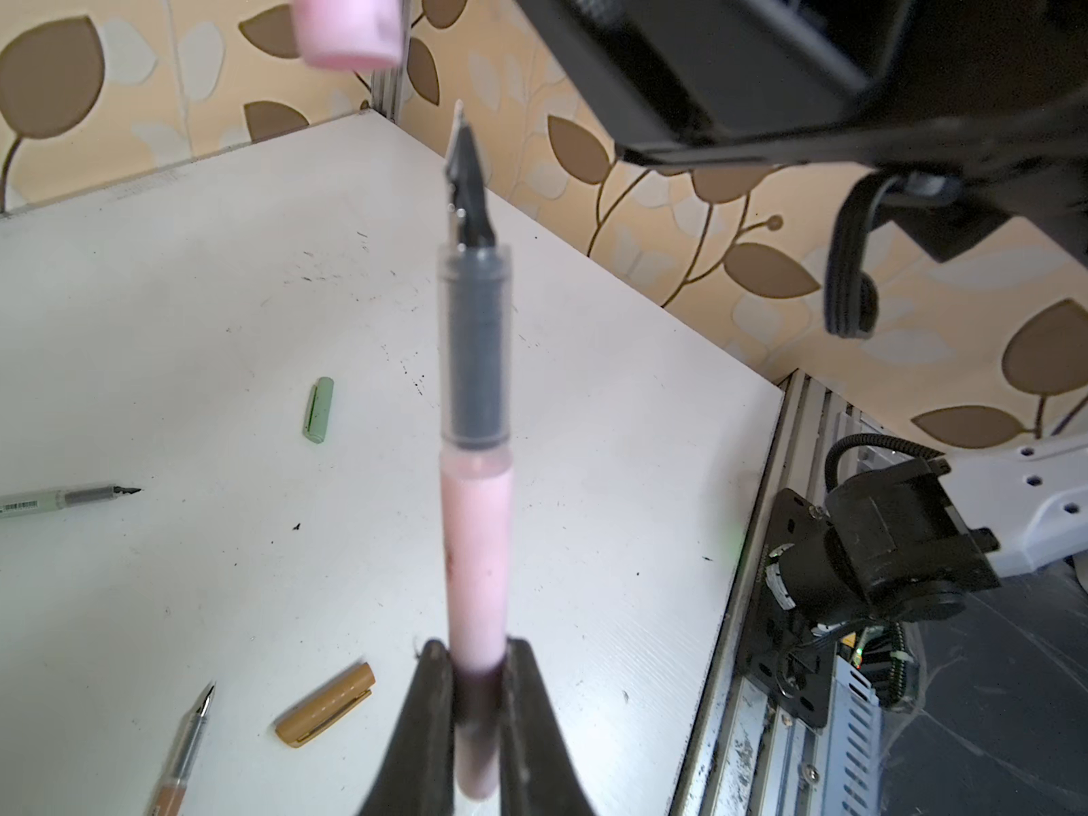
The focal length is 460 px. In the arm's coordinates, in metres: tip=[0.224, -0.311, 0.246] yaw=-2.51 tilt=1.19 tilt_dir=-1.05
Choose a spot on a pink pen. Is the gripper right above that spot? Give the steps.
Pink pen: at (472, 505)
Where the gripper would land: (478, 663)
Gap right in the image ≈ -0.011 m
Gap up in the image ≈ 0.012 m
Image right, in the arm's axes = (cos(yaw), sin(yaw)) = (cos(-2.51), sin(-2.51)) = (-0.807, -0.590)
Image up, in the arm's axes = (-sin(yaw), cos(yaw)) = (0.590, -0.807)
Move = gap right * image right + gap up * image up = -0.011 * (-0.807, -0.590) + 0.012 * (0.590, -0.807) = (0.016, -0.003) m
Target = tip + move = (0.224, -0.311) + (0.016, -0.003) = (0.240, -0.314) m
Length of the move = sqrt(0.016^2 + (-0.003)^2) = 0.016 m
Lined up (within 0.02 m)? 0.016 < 0.02, so yes
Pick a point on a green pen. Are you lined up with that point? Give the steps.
Green pen: at (45, 500)
Where the gripper would land: (478, 663)
Gap right in the image ≈ -0.227 m
Gap up in the image ≈ 0.122 m
Image right, in the arm's axes = (cos(yaw), sin(yaw)) = (cos(-2.51), sin(-2.51)) = (-0.807, -0.590)
Image up, in the arm's axes = (-sin(yaw), cos(yaw)) = (0.590, -0.807)
Move = gap right * image right + gap up * image up = -0.227 * (-0.807, -0.590) + 0.122 * (0.590, -0.807) = (0.255, 0.035) m
Target = tip + move = (0.224, -0.311) + (0.255, 0.035) = (0.479, -0.276) m
Length of the move = sqrt(0.255^2 + 0.035^2) = 0.257 m
Lined up (within 0.02 m)? 0.257 >= 0.02, so no
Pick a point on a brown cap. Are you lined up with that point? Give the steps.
Brown cap: at (317, 712)
Where the gripper would land: (478, 663)
Gap right in the image ≈ -0.038 m
Gap up in the image ≈ 0.021 m (measured parallel to the ground, though from here the point appears below the landing spot)
Image right, in the arm's axes = (cos(yaw), sin(yaw)) = (cos(-2.51), sin(-2.51)) = (-0.807, -0.590)
Image up, in the arm's axes = (-sin(yaw), cos(yaw)) = (0.590, -0.807)
Move = gap right * image right + gap up * image up = -0.038 * (-0.807, -0.590) + 0.021 * (0.590, -0.807) = (0.043, 0.005) m
Target = tip + move = (0.224, -0.311) + (0.043, 0.005) = (0.267, -0.306) m
Length of the move = sqrt(0.043^2 + 0.005^2) = 0.043 m
Lined up (within 0.02 m)? 0.043 >= 0.02, so no
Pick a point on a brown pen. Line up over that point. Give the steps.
Brown pen: at (173, 789)
Where the gripper would land: (478, 663)
Gap right in the image ≈ -0.102 m
Gap up in the image ≈ -0.013 m
Image right, in the arm's axes = (cos(yaw), sin(yaw)) = (cos(-2.51), sin(-2.51)) = (-0.807, -0.590)
Image up, in the arm's axes = (-sin(yaw), cos(yaw)) = (0.590, -0.807)
Move = gap right * image right + gap up * image up = -0.102 * (-0.807, -0.590) + (-0.013) * (0.590, -0.807) = (0.075, 0.071) m
Target = tip + move = (0.224, -0.311) + (0.075, 0.071) = (0.299, -0.240) m
Length of the move = sqrt(0.075^2 + 0.071^2) = 0.103 m
Lined up to begin with (within 0.02 m)? 0.103 >= 0.02, so no
